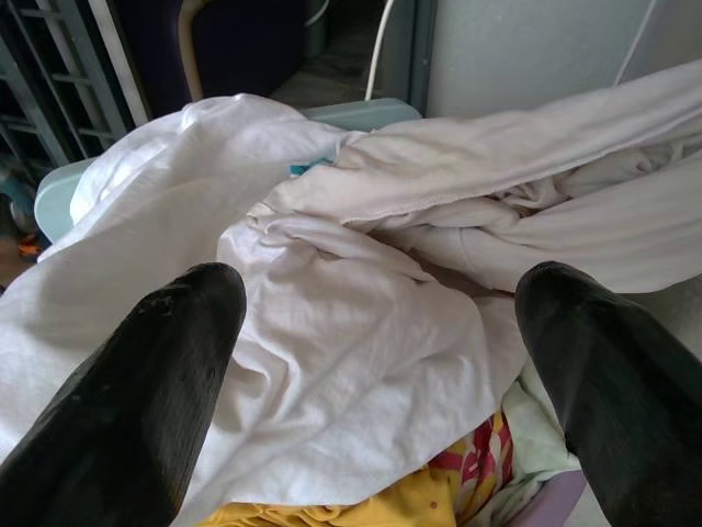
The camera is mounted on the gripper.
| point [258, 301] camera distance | 18.4 centimetres. |
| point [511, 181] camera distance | 22.7 centimetres. |
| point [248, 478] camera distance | 16.4 centimetres. |
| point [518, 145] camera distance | 22.7 centimetres. |
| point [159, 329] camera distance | 6.8 centimetres. |
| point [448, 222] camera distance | 25.0 centimetres. |
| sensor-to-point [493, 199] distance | 24.7 centimetres. |
